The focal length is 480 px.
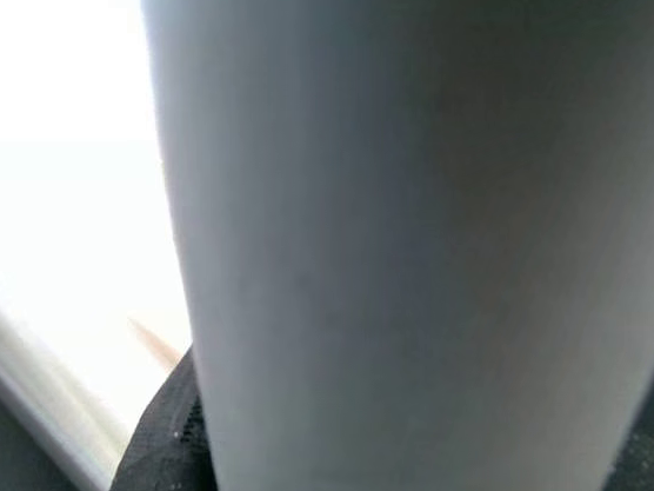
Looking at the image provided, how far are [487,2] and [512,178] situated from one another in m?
0.015

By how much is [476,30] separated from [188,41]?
27mm

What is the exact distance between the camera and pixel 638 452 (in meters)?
0.065

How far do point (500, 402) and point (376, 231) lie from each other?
0.026 m

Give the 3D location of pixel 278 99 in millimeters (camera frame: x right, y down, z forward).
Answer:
(-5, -13, 43)

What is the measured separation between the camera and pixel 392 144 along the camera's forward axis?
0.135 ft

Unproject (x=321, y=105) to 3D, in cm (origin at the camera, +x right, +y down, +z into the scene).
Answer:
(-0.1, -1.2, 4.1)

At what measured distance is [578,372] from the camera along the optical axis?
0.055m

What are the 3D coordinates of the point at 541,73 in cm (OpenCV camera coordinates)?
(1.8, -1.4, 3.9)

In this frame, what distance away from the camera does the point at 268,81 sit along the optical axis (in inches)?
1.67

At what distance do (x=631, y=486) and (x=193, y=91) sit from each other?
0.072 metres

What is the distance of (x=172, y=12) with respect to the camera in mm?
45

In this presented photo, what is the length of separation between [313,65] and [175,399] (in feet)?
0.163

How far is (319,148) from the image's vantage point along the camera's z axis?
0.043 metres

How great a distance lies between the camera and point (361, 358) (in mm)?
51

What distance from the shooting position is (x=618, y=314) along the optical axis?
0.175 ft

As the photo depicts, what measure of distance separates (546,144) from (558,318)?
1.9cm

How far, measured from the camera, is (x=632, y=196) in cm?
4.7
